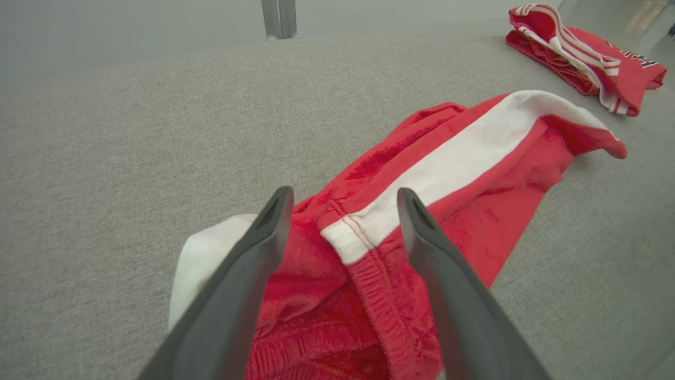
Prompt: The jersey at (580, 58) to the garment at (474, 159), how far?
Response: A straight line from the jersey at (580, 58) to the garment at (474, 159) would be 0.275 m long.

Prompt: Point (513, 75) to point (154, 94), how far?
Response: A straight line from point (513, 75) to point (154, 94) would be 0.417 m long.

Prompt: Point (531, 75) to point (103, 322), how far?
Response: A straight line from point (531, 75) to point (103, 322) would be 0.481 m long.

Prompt: Point (445, 292) to point (327, 107), how far?
Response: A straight line from point (445, 292) to point (327, 107) would be 0.215 m long.

Prompt: From where this photo was taken, how far away is the garment at (474, 159)?
Response: The camera's distance to the garment at (474, 159) comes out to 0.185 m.

Prompt: Give the depth of point (103, 322) relative to the camera.
Response: The photo places point (103, 322) at a depth of 0.139 m.

Prompt: Next: point (154, 94) or the jersey at (580, 58), which is closer to the camera?
Response: Checking point (154, 94) against the jersey at (580, 58), the one with less depth is point (154, 94).

